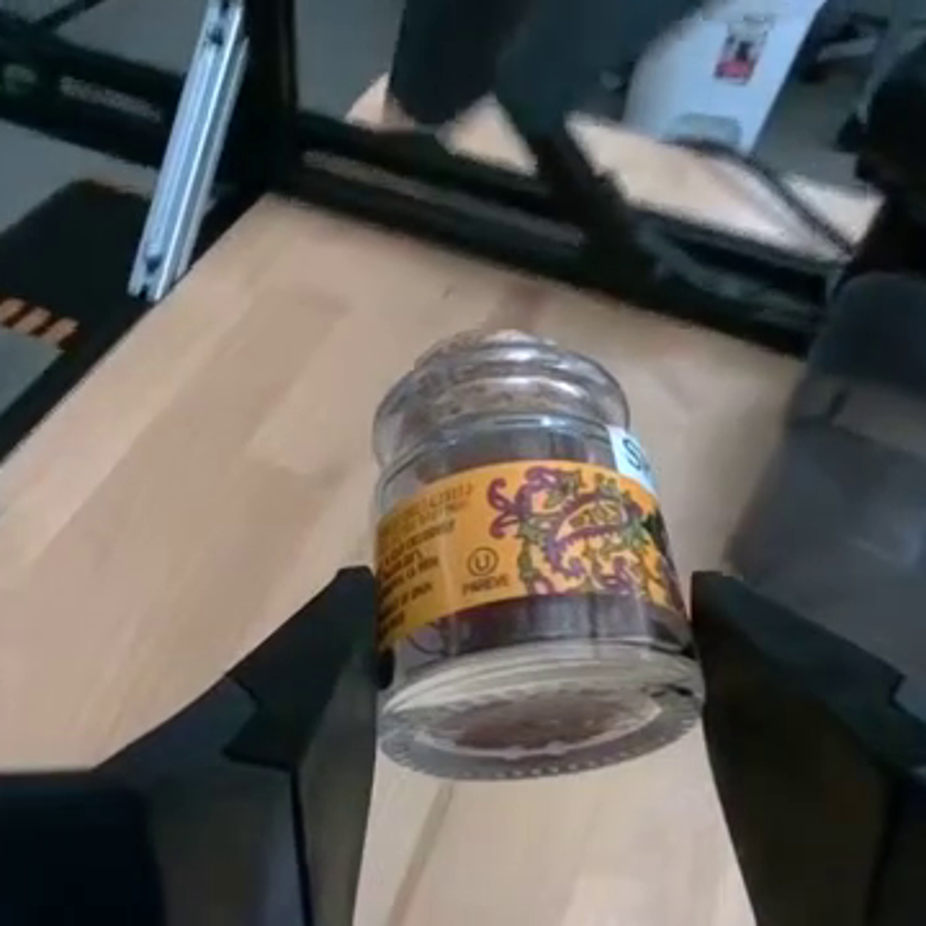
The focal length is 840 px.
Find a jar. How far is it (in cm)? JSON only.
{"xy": [533, 626], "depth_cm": 9.1}
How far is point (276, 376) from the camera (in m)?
0.409
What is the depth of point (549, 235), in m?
0.481
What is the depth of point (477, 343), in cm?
12.2
